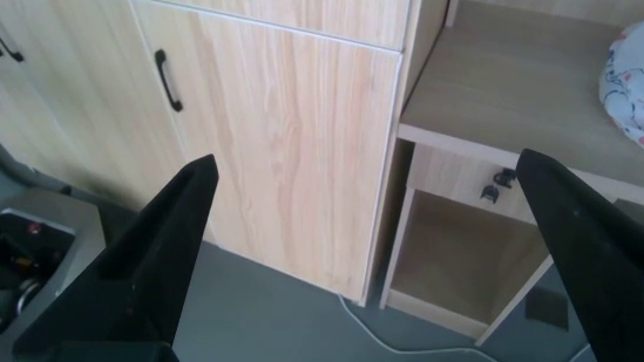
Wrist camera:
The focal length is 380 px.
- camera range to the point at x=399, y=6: 0.449 metres
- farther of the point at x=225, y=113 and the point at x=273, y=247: the point at x=273, y=247
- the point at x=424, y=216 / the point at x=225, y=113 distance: 0.662 metres
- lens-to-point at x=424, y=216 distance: 1.105 metres
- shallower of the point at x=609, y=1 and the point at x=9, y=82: the point at x=609, y=1
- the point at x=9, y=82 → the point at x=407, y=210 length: 0.971 metres
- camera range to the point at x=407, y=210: 0.722 metres
